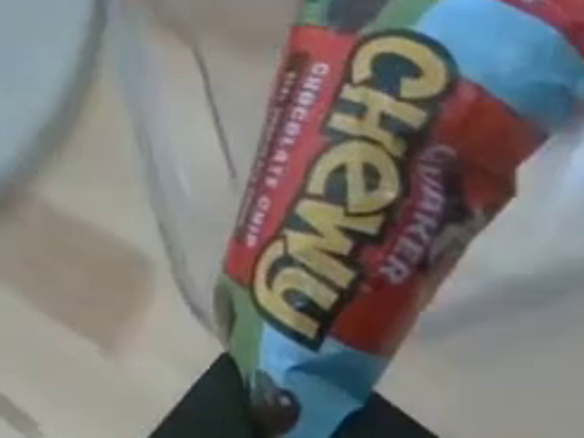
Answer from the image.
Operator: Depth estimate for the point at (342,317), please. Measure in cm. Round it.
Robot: Around 8 centimetres.
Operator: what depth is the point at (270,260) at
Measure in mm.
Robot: About 86 millimetres.
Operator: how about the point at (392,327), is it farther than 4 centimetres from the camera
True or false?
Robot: True
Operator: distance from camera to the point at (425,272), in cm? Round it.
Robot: Somewhere near 9 centimetres.
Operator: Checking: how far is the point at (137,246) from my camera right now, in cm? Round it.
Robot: 33 centimetres.
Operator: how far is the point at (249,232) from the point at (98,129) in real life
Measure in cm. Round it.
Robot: Estimated: 28 centimetres.
